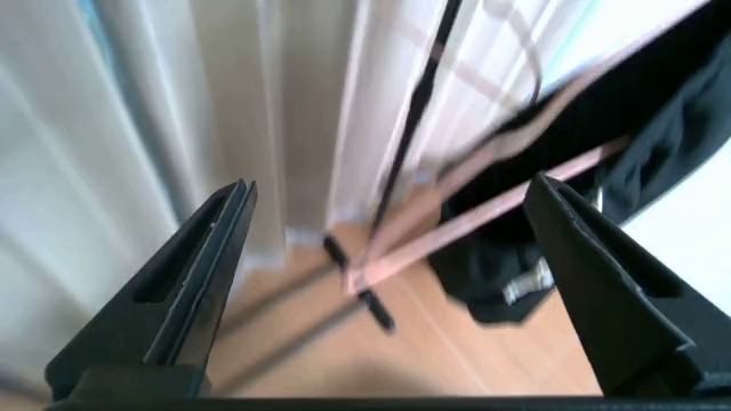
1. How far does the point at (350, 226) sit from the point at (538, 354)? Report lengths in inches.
Approximately 30.9 in
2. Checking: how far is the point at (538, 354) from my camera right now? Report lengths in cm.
Approximately 123.8 cm
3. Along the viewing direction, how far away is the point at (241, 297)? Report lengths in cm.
Approximately 122.4 cm
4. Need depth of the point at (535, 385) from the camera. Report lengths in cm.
Approximately 118.0 cm
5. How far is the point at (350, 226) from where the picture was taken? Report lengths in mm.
Approximately 1436 mm
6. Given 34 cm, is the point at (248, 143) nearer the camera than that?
No
